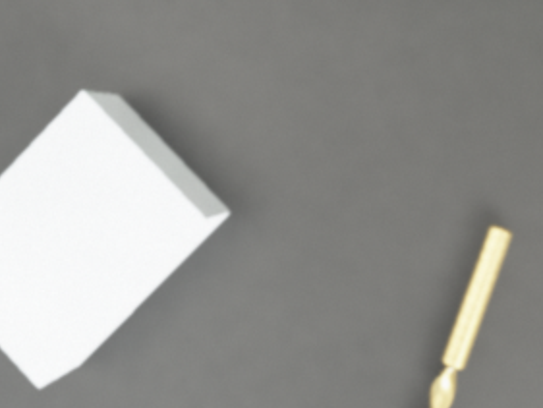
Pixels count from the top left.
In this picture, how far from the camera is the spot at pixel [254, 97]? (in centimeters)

From where the picture was taken, the spot at pixel [254, 97] is about 23.2 cm away.

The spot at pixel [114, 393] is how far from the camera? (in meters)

In camera coordinates, the spot at pixel [114, 393] has a depth of 0.242 m.

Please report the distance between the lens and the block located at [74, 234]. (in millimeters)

The camera sees the block located at [74, 234] at a depth of 217 mm.

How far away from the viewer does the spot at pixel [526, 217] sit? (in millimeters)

The spot at pixel [526, 217] is at a depth of 223 mm.

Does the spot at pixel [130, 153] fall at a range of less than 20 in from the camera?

yes

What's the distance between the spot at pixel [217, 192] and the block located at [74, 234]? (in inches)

The 3D distance between the spot at pixel [217, 192] and the block located at [74, 234] comes to 1.4 in.

